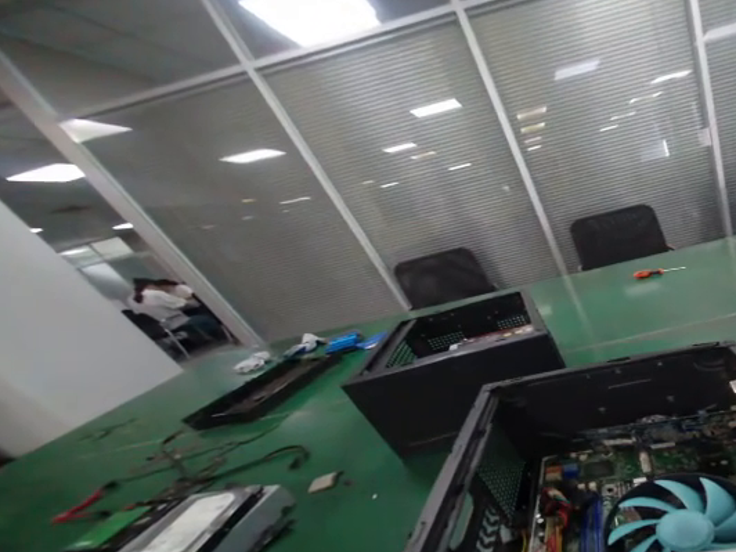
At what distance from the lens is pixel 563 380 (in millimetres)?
407

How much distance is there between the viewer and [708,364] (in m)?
0.337

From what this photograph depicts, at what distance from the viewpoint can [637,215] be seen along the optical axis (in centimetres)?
220.9

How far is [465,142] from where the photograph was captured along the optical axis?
8.509 metres

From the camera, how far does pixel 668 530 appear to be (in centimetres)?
20.4

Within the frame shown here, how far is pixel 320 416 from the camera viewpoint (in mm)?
958

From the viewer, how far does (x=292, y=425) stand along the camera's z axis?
0.964 m

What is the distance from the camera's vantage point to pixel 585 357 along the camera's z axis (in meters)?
0.757
